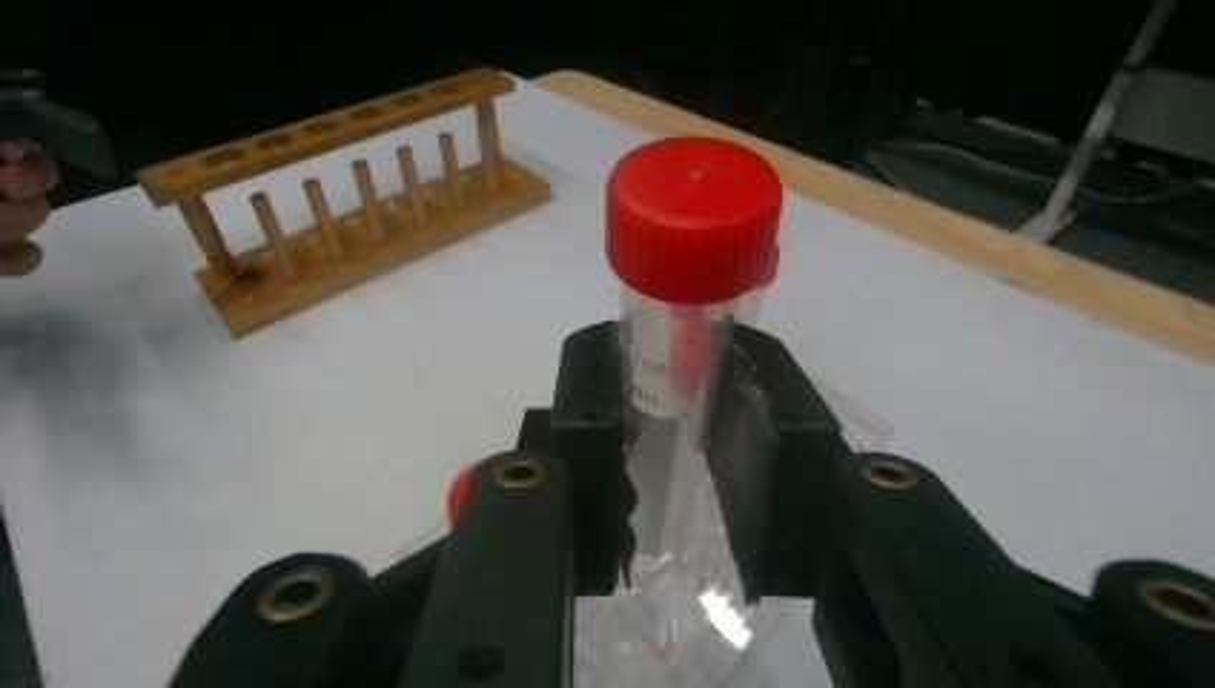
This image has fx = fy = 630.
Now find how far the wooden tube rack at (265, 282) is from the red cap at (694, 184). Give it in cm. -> 39.8
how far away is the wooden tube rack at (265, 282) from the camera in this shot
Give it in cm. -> 38.8
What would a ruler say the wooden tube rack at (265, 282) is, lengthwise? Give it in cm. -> 20.0
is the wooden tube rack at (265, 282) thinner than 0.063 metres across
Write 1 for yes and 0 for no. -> 0
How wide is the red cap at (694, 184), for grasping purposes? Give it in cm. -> 1.6
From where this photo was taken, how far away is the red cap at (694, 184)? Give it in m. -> 0.059
